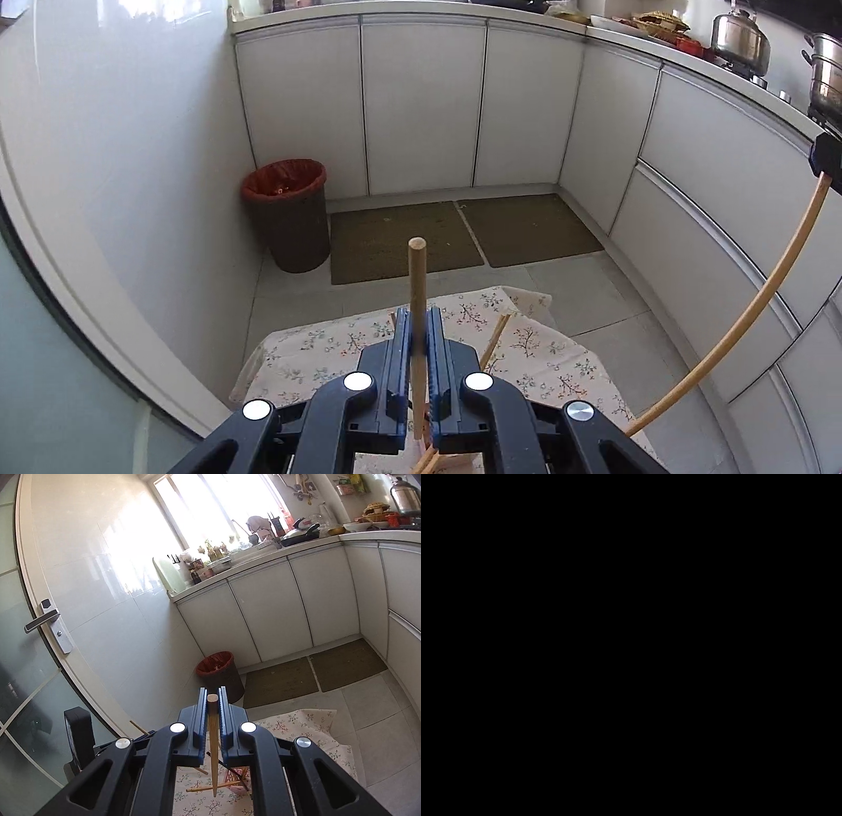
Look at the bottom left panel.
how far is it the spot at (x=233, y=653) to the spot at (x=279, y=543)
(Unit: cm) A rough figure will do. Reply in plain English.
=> The 3D distance between the spot at (x=233, y=653) and the spot at (x=279, y=543) comes to 94 centimeters.
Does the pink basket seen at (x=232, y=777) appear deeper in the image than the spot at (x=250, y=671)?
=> no
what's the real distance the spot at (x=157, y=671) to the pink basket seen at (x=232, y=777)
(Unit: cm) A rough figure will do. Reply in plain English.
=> The 3D distance between the spot at (x=157, y=671) and the pink basket seen at (x=232, y=777) comes to 64 centimeters.
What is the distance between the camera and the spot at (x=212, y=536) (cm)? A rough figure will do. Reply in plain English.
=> The depth of the spot at (x=212, y=536) is 150 centimeters.
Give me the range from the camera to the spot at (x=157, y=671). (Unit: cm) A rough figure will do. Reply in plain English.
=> The distance from the camera to the spot at (x=157, y=671) comes out to 89 centimeters.
